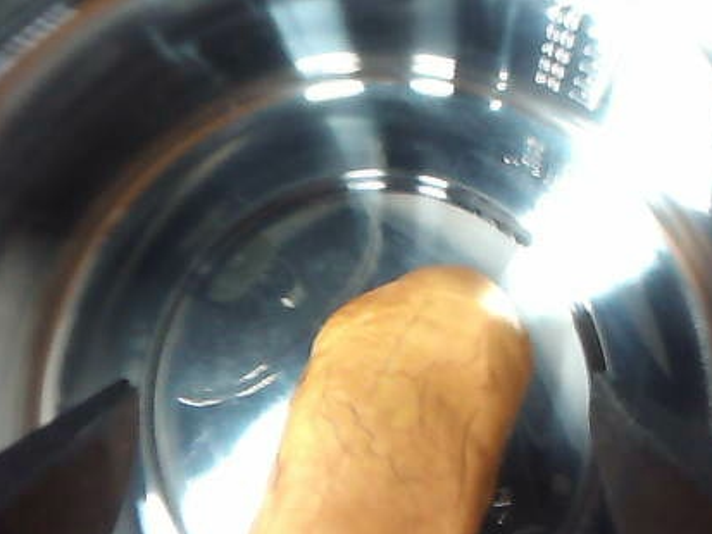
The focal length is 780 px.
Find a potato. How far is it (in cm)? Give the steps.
Location: (412, 386)
Opposite edges: (287, 421), (493, 486)
Size in the image = sqrt((493 - 287)^2 + (486 - 421)^2) = 216 px
Real size: about 4.6 cm
Depth = focal length * real size / size in the image = 780 * 4.6 / 216 = 16.6 cm
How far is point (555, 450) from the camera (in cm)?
21.9
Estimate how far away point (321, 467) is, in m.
0.162
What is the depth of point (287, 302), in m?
0.242
